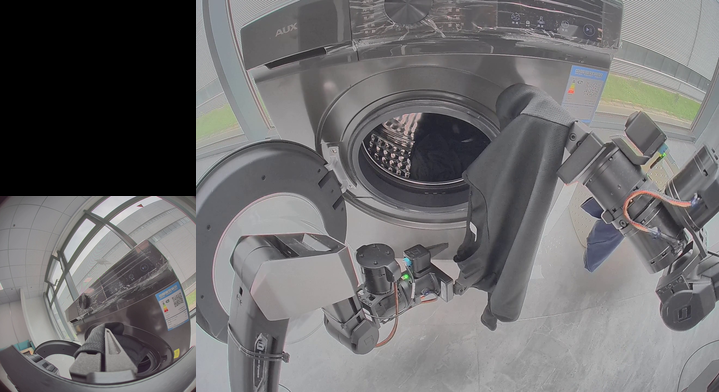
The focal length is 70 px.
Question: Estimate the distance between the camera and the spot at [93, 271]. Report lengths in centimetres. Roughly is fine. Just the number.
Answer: 117

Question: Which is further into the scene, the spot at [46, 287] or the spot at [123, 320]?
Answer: spot at [46, 287]

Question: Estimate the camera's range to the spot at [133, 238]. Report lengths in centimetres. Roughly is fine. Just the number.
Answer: 65

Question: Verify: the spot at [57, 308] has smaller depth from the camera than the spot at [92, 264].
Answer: No

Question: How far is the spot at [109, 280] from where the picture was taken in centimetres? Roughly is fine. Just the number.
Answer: 19

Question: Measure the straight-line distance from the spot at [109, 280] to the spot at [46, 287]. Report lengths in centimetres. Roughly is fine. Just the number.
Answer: 410

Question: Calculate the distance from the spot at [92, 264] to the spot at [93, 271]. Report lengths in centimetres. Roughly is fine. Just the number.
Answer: 14

